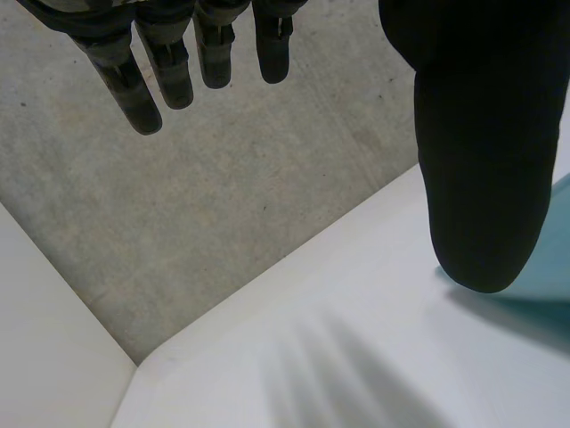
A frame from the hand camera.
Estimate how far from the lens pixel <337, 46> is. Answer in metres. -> Looks like 0.656 m.
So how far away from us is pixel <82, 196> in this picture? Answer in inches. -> 23.6 in, roughly.
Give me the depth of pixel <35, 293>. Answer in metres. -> Looks like 0.501 m.
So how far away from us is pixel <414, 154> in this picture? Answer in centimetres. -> That's 70.8 cm.
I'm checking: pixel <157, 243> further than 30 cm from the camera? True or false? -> true
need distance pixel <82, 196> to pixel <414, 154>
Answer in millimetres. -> It's about 629 mm.
